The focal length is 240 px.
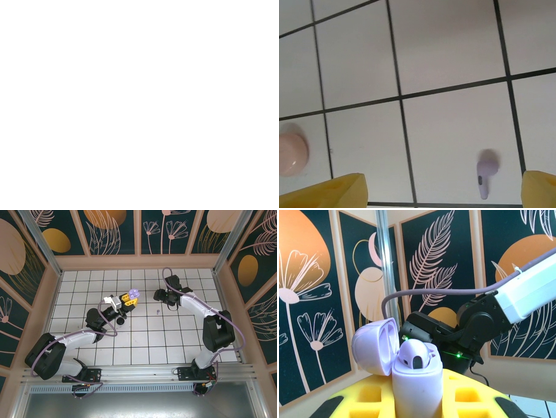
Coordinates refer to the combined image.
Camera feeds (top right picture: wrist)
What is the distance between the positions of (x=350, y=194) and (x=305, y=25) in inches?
10.23

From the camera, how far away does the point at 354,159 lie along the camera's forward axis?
0.26m

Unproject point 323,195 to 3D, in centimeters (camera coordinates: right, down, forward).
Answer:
(-2.8, 2.7, 7.6)

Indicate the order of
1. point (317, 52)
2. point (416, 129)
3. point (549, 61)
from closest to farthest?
point (549, 61) → point (416, 129) → point (317, 52)

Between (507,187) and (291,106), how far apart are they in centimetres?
25.7

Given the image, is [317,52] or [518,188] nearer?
[518,188]

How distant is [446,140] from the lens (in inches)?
8.25

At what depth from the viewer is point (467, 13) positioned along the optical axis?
19.6 centimetres

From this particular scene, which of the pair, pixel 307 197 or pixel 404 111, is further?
pixel 404 111

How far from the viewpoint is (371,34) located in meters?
0.24

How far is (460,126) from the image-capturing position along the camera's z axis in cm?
20.3

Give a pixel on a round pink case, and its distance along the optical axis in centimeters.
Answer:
(287,154), 27.9 centimeters

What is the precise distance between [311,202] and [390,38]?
0.602 ft

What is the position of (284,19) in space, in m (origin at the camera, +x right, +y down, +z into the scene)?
(-0.162, -0.103, 0.303)

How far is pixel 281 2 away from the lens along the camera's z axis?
305mm

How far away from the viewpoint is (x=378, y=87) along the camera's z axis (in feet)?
0.79

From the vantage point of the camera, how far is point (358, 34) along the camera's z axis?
0.822 feet

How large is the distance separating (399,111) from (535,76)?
0.12 metres
